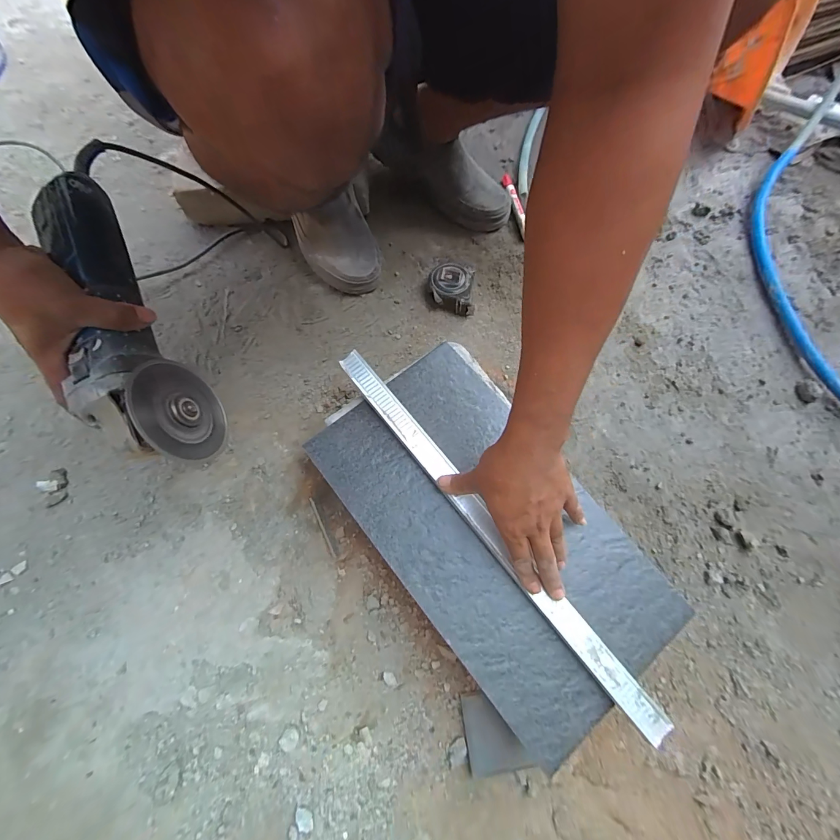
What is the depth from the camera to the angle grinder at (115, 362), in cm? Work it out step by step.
Opposite edges: (55, 177), (209, 459)
Physical size parallel to the image plane ~ 28.2 cm
Size in the image = sqrt((209 - 55)**2 + (459 - 177)**2) = 321 px
Focal length ~ 380 px
Distance = focal length * physical size / size in the image = 380 * 28.2 / 321 = 33.4 cm
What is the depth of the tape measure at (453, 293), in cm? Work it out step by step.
Opposite edges: (453, 263), (453, 314)
Physical size parallel to the image plane ~ 8.1 cm
Size in the image = 314 - 263 = 51 px
Distance = focal length * physical size / size in the image = 380 * 8.1 / 51 = 60.4 cm
